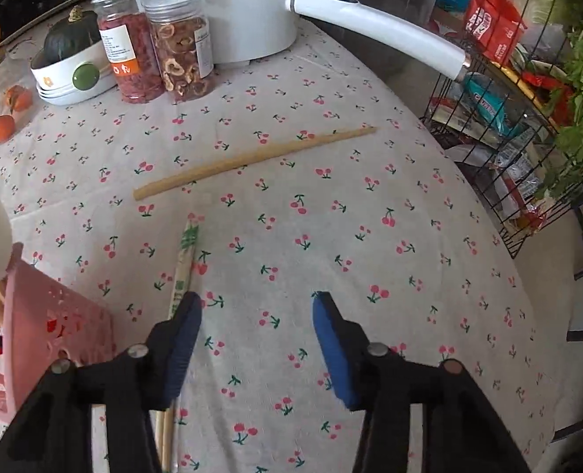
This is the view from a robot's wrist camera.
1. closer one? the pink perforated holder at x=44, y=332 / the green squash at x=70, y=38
The pink perforated holder
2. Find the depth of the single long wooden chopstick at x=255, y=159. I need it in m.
About 0.220 metres
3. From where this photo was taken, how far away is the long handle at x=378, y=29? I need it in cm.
About 20.9 centimetres
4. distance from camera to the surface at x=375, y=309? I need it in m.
About 0.177 metres
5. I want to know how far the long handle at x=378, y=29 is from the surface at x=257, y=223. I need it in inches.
About 9.3 inches
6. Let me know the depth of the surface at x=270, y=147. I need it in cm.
About 22.7 centimetres
